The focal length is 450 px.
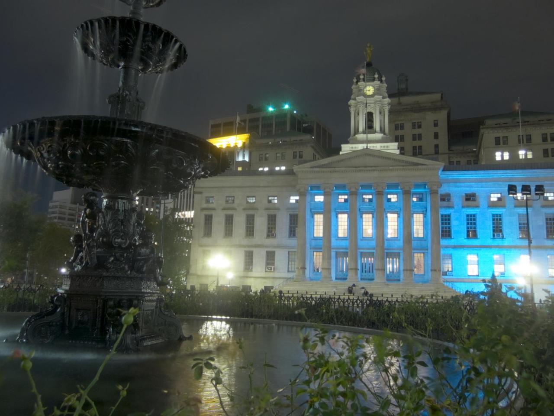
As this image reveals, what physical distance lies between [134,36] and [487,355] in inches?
411

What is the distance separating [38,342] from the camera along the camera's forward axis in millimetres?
9328

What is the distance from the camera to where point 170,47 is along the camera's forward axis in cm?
1115

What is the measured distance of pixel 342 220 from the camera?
56688mm

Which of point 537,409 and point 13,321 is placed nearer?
point 537,409

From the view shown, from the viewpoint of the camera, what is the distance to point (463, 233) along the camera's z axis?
54.8m

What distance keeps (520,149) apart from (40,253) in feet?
240

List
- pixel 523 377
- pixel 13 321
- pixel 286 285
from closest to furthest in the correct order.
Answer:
pixel 523 377, pixel 13 321, pixel 286 285

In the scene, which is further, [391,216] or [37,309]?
[391,216]

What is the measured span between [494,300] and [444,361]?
1878 millimetres

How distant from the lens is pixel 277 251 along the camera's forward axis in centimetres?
5903

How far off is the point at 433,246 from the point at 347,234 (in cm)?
1020

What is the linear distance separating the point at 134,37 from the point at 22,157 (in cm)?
414

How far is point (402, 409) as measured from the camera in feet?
9.65

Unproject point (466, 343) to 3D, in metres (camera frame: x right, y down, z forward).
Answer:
(1.33, 0.95, 3.16)

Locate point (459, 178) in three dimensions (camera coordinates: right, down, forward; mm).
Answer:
(22604, -3665, 55844)

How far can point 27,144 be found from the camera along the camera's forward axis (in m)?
9.88

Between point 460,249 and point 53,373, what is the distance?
54310 mm

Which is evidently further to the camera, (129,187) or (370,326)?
(370,326)

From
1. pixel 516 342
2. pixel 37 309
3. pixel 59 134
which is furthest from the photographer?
pixel 37 309

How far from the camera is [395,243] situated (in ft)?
179

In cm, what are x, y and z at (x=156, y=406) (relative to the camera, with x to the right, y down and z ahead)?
(-142, 233, 530)

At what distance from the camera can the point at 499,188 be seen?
5475cm
